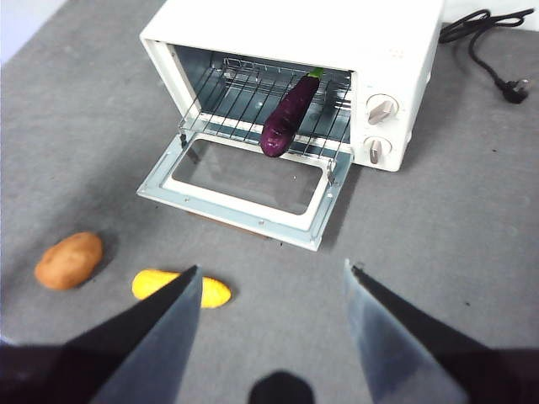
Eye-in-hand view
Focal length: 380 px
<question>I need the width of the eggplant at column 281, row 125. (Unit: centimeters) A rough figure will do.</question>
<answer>Somewhere near 4 cm.</answer>
